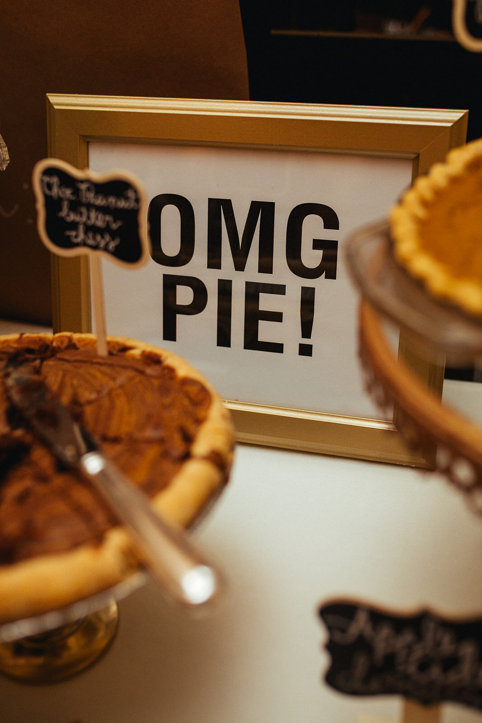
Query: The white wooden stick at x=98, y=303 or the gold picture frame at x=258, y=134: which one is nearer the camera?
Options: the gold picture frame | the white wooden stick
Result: the white wooden stick
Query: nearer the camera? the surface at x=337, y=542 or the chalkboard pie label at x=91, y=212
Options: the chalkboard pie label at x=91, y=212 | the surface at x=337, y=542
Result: the chalkboard pie label at x=91, y=212
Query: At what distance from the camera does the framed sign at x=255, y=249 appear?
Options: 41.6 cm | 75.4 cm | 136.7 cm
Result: 75.4 cm
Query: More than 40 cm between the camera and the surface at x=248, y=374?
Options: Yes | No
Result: Yes
